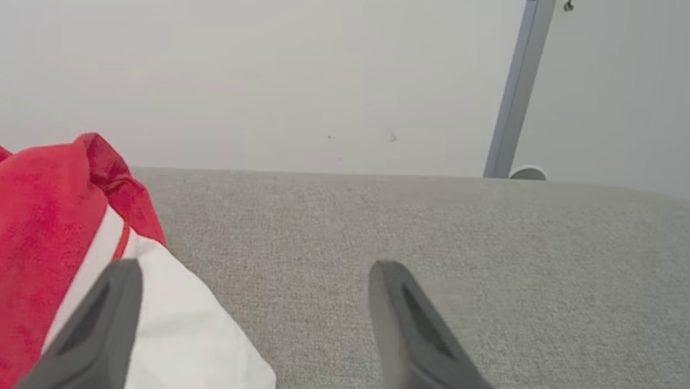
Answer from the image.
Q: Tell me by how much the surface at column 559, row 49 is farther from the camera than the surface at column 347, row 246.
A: 30.2 cm
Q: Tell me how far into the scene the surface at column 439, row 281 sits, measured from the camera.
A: 31.4 cm
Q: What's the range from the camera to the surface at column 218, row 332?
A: 22.4 cm
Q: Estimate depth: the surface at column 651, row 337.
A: 29.8 cm
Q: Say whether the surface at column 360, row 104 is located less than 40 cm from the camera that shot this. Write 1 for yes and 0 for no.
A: 0
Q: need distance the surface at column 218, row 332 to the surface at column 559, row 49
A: 53.0 cm
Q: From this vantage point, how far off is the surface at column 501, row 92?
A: 59.8 cm
